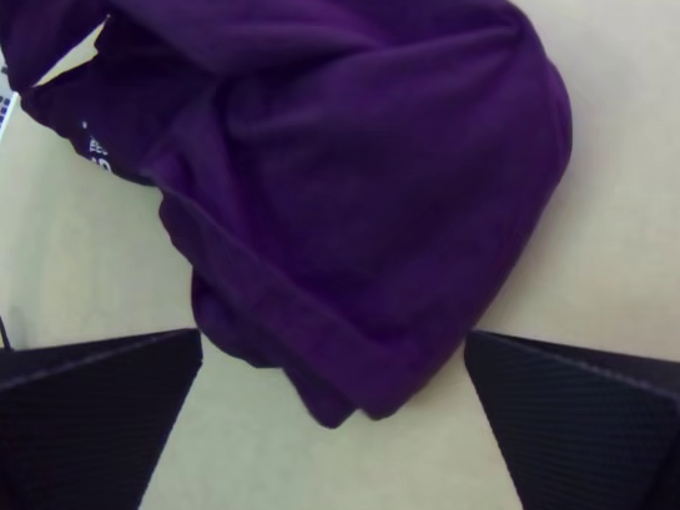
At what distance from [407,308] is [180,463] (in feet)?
0.660

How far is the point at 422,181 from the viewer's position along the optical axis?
0.166m

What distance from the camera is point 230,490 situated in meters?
0.239

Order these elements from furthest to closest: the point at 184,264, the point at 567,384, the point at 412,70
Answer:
the point at 184,264 → the point at 412,70 → the point at 567,384

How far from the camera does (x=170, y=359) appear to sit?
3.51 inches

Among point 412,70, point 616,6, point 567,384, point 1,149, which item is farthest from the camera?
point 1,149

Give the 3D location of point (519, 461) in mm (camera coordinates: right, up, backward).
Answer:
(39, -45, -80)

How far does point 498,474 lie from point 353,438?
7.8 cm

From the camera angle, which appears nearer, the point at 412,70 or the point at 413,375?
the point at 412,70

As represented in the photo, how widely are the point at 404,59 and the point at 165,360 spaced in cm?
13.8

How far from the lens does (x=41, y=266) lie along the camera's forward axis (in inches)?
14.24

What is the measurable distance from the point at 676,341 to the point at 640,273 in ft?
0.127

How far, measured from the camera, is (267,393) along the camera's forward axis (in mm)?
236

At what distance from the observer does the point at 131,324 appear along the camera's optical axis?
0.290m

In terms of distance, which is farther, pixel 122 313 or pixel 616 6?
pixel 122 313

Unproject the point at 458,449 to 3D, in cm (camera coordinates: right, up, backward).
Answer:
(5.8, -9.6, -19.0)

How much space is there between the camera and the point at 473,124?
15.8 centimetres

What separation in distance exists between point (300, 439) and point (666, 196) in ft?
0.759

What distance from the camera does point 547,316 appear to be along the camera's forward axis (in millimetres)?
182

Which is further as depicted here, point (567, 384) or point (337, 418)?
point (337, 418)

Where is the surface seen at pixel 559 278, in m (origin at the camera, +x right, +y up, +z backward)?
(0.102, -0.012, -0.182)

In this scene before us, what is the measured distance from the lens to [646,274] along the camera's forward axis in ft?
0.537

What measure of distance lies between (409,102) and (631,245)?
124mm
